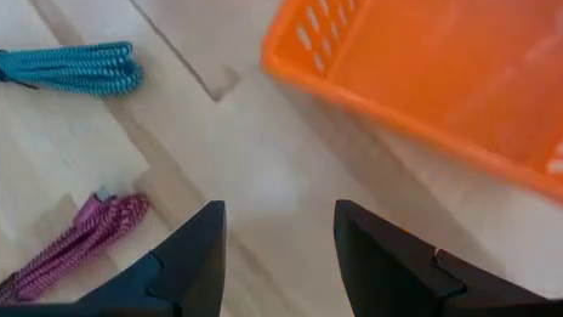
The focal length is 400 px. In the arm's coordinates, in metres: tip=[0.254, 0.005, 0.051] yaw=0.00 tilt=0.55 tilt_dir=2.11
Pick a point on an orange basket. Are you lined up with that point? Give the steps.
Orange basket: pixel (465, 35)
Going straight down, the gripper lands at: (319, 213)
Offset right in the picture ≈ 0.059 m
Offset up in the picture ≈ 0.071 m
Picture right, in the arm's axes = (cos(yaw), sin(yaw)) = (cos(0.00), sin(0.00)) = (1.000, 0.000)
Picture up, in the arm's axes = (-sin(yaw), cos(yaw)) = (0.000, 1.000)
Move = offset right × picture right + offset up × picture up = 0.059 × (1.000, 0.000) + 0.071 × (0.000, 1.000) = (0.059, 0.071) m
Target = tip + move = (0.254, 0.005) + (0.059, 0.071) = (0.313, 0.076) m
Distance to move = √(0.059² + 0.071²) = 0.092 m
Lined up (within 0.02 m)? 0.092 ≥ 0.02, so no
